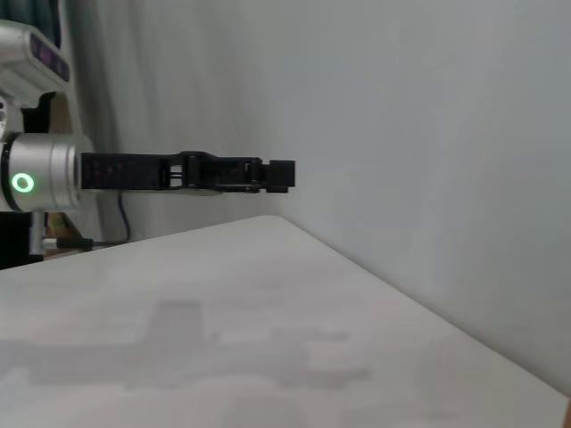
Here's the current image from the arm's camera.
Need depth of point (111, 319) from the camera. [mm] Around 596 mm
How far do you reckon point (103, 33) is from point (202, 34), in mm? Around 564 mm
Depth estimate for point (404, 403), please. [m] Around 0.475 m
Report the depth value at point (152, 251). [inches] Around 29.6 in
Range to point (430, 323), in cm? Around 58.9 cm
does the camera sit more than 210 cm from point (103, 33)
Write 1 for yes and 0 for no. 0
